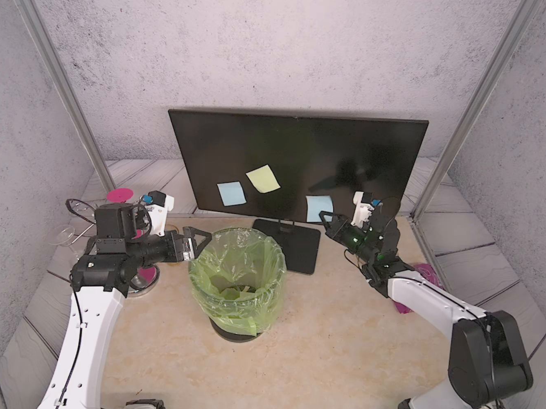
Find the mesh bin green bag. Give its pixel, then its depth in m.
(237, 273), 0.892 m
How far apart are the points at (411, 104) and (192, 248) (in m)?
0.800
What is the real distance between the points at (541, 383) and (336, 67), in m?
0.948
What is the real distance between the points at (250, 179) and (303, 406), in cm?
62.2
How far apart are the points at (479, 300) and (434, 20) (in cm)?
78.6
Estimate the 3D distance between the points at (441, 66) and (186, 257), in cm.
86.4
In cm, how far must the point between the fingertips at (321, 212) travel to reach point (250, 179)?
22.0
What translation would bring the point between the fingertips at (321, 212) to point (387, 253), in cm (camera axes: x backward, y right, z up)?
16.6, 11.0, -10.4
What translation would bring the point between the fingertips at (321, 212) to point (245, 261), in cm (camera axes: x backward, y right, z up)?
-3.3, -20.7, -13.6
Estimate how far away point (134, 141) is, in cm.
103.0
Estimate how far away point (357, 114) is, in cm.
95.2
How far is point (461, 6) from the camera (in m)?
0.754
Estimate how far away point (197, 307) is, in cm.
72.0
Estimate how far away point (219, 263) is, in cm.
83.8
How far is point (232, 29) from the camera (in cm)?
79.1
